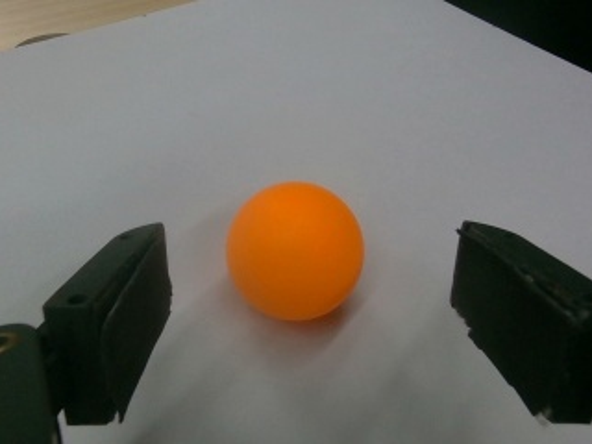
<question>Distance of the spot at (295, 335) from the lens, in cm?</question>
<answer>12.3 cm</answer>
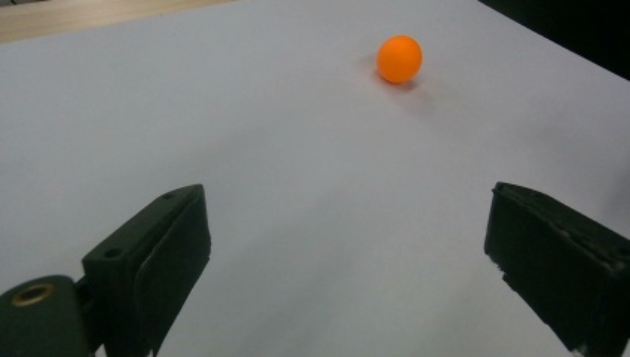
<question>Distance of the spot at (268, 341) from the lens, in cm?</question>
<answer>15.3 cm</answer>
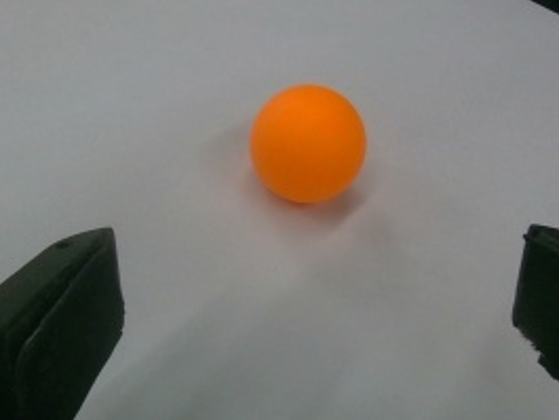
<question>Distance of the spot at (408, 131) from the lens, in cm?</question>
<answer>20.6 cm</answer>
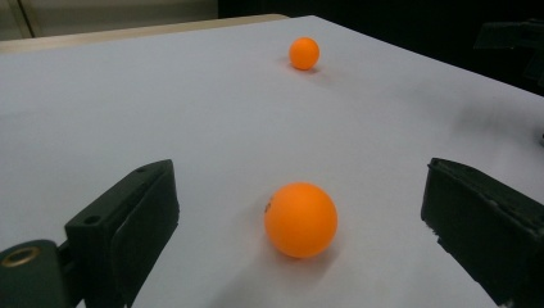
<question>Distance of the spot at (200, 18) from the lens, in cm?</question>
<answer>158.4 cm</answer>
